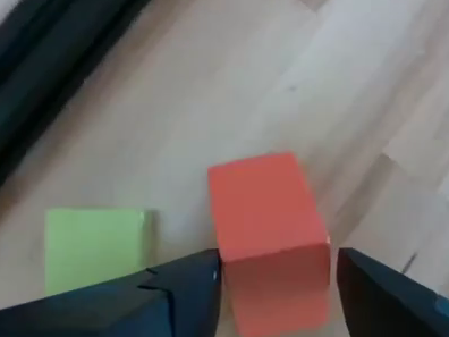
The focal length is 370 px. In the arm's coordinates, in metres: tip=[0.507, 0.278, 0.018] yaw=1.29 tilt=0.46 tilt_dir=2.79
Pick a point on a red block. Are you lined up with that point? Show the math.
Red block: pixel (226, 267)
Going straight down, the gripper lands at: (281, 266)
Offset right in the picture ≈ -0.017 m
Offset up in the picture ≈ 0.000 m
Picture right, in the arm's axes = (cos(yaw), sin(yaw)) = (cos(1.29), sin(1.29)) = (0.277, 0.961)
Picture up, in the arm's axes = (-sin(yaw), cos(yaw)) = (-0.961, 0.277)
Move = offset right × picture right + offset up × picture up = -0.017 × (0.277, 0.961) + 0.000 × (-0.961, 0.277) = (-0.005, -0.016) m
Goal = tip + move = (0.507, 0.278) + (-0.005, -0.016) = (0.502, 0.262) m
Length of the move = √((-0.005)² + (-0.016)²) = 0.017 m
Lined up (within 0.02 m)? 0.017 < 0.02, so yes
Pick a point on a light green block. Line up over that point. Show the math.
Light green block: pixel (96, 250)
Going straight down, the gripper lands at: (281, 266)
Offset right in the picture ≈ -0.053 m
Offset up in the picture ≈ 0.004 m
Picture right, in the arm's axes = (cos(yaw), sin(yaw)) = (cos(1.29), sin(1.29)) = (0.277, 0.961)
Picture up, in the arm's axes = (-sin(yaw), cos(yaw)) = (-0.961, 0.277)
Move = offset right × picture right + offset up × picture up = -0.053 × (0.277, 0.961) + 0.004 × (-0.961, 0.277) = (-0.019, -0.050) m
Goal = tip + move = (0.507, 0.278) + (-0.019, -0.050) = (0.488, 0.228) m
Length of the move = √((-0.019)² + (-0.050)²) = 0.053 m
Already lined up (within 0.02 m)? 0.053 ≥ 0.02, so no
